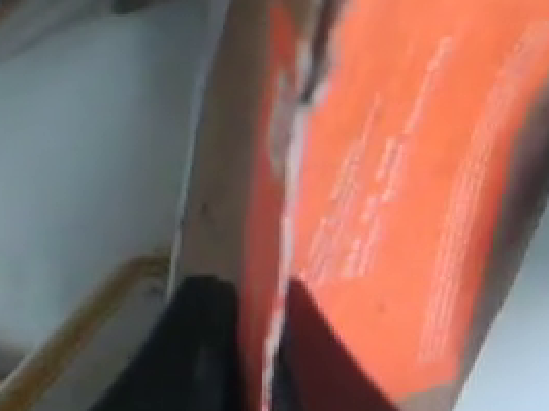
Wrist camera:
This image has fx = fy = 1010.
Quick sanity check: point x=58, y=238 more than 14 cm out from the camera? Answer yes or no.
yes
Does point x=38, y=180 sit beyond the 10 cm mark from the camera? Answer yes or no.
yes
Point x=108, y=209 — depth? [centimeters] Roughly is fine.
28 cm.
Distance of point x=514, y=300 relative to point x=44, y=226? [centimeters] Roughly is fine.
Best guess: 13 cm.
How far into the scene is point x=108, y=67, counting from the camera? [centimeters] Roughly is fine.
It's 27 cm away.
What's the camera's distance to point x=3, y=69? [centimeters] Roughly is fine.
It's 27 cm away.
